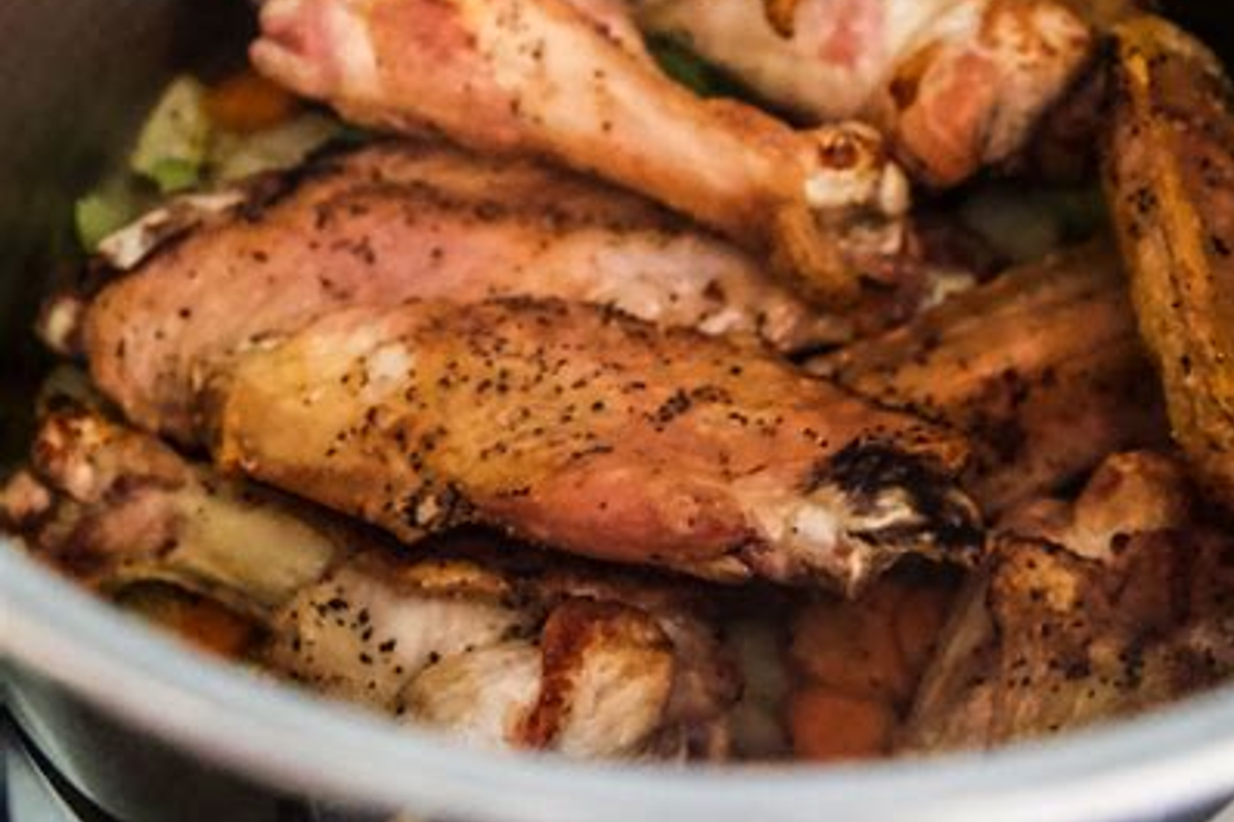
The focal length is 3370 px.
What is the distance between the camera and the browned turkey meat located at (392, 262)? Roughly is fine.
Somewhere near 62 centimeters.
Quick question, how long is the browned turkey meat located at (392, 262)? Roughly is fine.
About 14 centimeters, I think.
